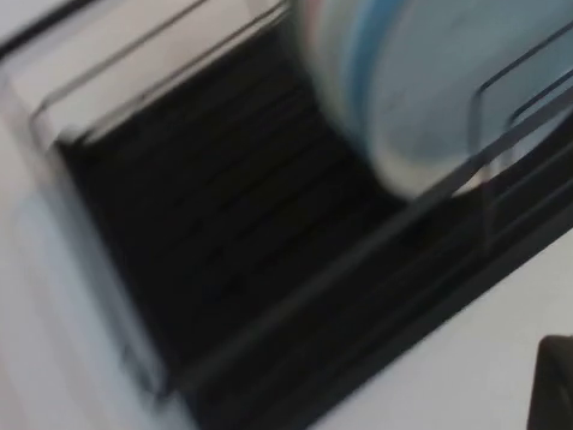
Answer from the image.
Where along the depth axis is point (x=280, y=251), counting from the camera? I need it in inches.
about 19.7 inches
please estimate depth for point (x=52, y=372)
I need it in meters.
about 0.533 meters
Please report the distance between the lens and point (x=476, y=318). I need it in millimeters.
about 443 millimeters
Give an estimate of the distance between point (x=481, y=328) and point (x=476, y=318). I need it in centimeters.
about 0.7 centimeters
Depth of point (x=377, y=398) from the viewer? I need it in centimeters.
about 44.4 centimeters
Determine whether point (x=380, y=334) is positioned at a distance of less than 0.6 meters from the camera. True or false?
true
